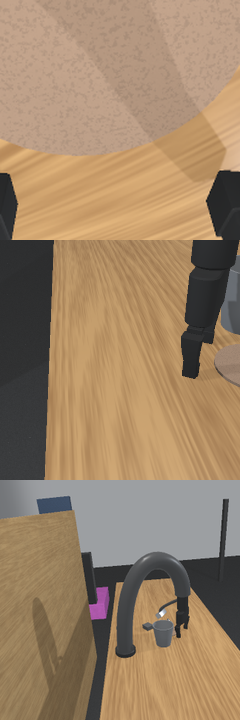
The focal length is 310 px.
* **the spot at [224, 144] depth (from camera) (m):** 0.11
* **the spot at [234, 81] vs the spot at [145, 183] nearer:** spot at [234, 81]
* **lens-to-spot at [143, 146] distance (m):** 0.11
